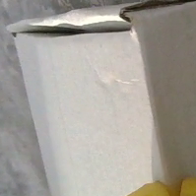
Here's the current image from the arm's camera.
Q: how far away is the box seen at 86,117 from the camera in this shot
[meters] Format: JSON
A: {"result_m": 0.123}
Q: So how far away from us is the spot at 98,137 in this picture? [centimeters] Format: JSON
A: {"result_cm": 11.9}
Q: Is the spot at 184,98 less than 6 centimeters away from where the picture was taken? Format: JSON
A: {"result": false}
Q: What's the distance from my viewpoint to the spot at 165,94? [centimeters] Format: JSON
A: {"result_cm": 8.7}
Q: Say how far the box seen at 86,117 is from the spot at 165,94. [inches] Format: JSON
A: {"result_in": 1.6}
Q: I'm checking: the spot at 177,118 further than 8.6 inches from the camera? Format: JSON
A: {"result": false}
